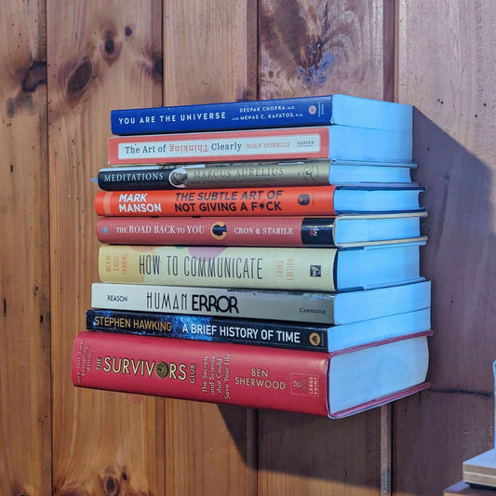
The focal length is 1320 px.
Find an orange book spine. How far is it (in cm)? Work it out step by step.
Pixel: (219, 201)
Endpoints: (94, 203), (332, 201)
Size in pixels = √((332 − 94)² + (203 − 201)²) = 238 px
Physical size ≈ 18.8 cm
Distance = focal length × physical size / size in pixels = 1320 × 18.8 / 238 = 104.3 cm
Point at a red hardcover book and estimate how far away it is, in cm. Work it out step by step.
Pixel: (253, 370)
Endpoints: (72, 365), (423, 379)
Size in pixels = √((423 − 72)² + (379 − 365)²) = 351 px
Physical size ≈ 27.3 cm
Distance = focal length × physical size / size in pixels = 1320 × 27.3 / 351 = 102.7 cm
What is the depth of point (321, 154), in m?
1.003
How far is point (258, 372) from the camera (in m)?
1.004
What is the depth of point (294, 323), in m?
1.008
